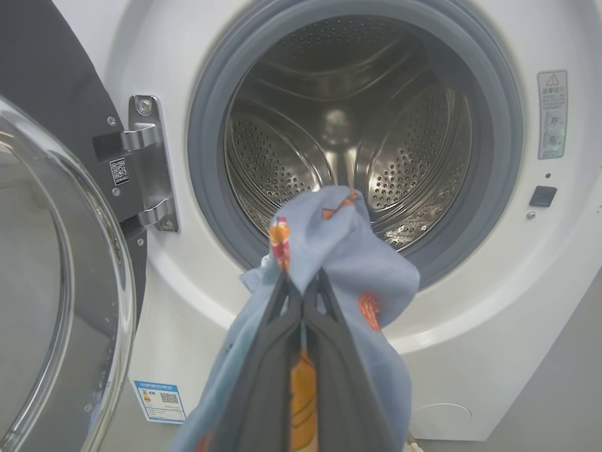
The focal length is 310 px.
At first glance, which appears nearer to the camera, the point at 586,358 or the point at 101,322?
the point at 101,322

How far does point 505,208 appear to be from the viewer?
0.316 metres

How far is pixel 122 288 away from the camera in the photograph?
0.177 m

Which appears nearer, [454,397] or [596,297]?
[454,397]

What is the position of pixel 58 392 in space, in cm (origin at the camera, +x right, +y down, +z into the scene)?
(-17.2, 11.8, 21.6)

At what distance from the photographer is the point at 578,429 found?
52.9 cm

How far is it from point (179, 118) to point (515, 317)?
0.432 m

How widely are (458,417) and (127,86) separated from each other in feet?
1.985

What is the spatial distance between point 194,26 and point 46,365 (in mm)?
286

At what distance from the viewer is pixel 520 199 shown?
0.307 m

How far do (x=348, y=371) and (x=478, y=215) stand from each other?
0.311 metres

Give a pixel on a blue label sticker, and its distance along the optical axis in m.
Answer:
[160,398], 0.459 m

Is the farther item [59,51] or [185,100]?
[185,100]

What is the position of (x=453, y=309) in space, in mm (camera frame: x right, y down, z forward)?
(188, 104, 376)

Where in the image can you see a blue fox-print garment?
(343, 251)

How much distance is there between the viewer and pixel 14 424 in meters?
0.207

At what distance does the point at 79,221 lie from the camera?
0.170 metres

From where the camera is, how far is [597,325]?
2.495 feet

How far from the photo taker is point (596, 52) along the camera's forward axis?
228 millimetres
